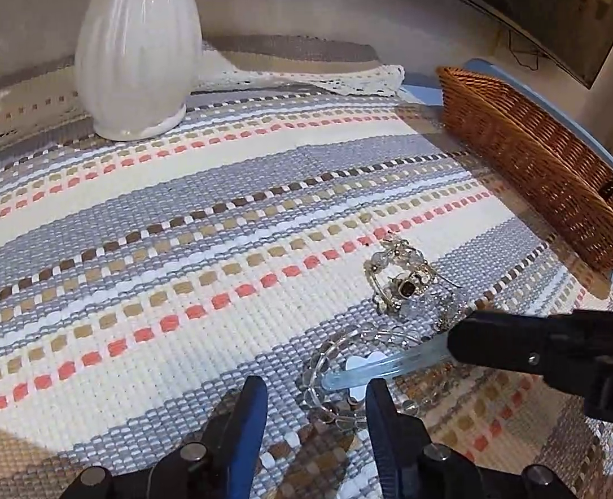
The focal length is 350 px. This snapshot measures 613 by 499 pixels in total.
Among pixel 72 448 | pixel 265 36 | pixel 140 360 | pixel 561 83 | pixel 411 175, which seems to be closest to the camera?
pixel 72 448

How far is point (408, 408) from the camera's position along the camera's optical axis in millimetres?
133

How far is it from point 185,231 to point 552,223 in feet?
1.047

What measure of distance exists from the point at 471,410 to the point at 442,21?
553 mm

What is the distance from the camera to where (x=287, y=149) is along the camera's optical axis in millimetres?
244

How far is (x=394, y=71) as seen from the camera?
382 mm

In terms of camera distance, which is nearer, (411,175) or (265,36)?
(411,175)

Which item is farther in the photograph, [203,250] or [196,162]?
[196,162]

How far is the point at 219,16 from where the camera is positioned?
0.295 metres

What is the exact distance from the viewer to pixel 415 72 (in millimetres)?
503

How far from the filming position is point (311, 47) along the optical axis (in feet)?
1.194

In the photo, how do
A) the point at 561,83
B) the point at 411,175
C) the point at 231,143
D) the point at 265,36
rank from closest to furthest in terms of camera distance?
the point at 231,143
the point at 411,175
the point at 265,36
the point at 561,83

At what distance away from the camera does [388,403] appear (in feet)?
0.318

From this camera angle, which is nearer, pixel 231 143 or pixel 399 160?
pixel 231 143

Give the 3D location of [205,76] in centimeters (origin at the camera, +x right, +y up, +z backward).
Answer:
(-9.2, 16.2, -28.4)

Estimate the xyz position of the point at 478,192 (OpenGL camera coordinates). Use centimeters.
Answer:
(14.8, 5.3, -27.4)

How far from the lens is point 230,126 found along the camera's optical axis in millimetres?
253

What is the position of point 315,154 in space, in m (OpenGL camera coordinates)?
(0.006, 0.069, -0.244)

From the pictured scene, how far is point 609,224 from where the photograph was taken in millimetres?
209

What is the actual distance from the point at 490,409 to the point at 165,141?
0.850 ft

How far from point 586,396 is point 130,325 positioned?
6.74 inches

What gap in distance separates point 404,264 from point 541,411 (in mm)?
116

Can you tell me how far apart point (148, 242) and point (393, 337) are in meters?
0.129
